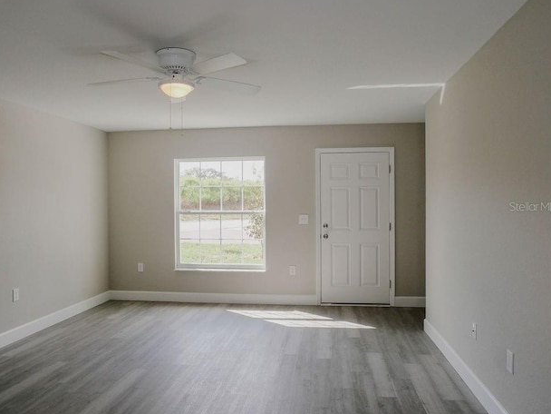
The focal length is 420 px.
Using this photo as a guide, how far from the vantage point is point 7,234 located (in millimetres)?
4105

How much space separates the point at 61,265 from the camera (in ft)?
16.1

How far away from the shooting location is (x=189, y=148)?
580 cm

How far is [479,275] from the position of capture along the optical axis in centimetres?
290

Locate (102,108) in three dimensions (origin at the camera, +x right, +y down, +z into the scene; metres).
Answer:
(-1.82, -1.04, 4.44)

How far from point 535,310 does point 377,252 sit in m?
3.34

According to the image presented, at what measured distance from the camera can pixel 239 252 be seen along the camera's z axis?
5795mm

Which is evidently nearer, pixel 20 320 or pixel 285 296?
pixel 20 320

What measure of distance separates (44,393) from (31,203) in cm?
218

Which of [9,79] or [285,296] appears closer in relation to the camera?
[9,79]

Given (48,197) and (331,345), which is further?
(48,197)

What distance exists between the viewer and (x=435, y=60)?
3068mm

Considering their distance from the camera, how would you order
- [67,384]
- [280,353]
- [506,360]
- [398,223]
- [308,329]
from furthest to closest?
[398,223], [308,329], [280,353], [67,384], [506,360]

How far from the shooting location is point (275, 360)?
3606mm

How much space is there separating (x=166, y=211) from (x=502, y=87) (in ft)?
14.7

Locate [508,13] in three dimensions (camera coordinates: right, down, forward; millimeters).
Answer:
(1263, -1047, 2285)

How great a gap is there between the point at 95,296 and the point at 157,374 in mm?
2712

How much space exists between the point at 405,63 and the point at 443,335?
7.79ft

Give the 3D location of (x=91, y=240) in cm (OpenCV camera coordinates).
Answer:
(-243, 44, 557)

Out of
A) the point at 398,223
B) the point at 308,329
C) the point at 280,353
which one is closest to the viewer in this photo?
the point at 280,353

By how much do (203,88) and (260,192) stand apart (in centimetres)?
223

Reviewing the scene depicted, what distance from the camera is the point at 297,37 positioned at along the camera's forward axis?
8.54 ft

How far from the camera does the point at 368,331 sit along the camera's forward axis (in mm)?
4412
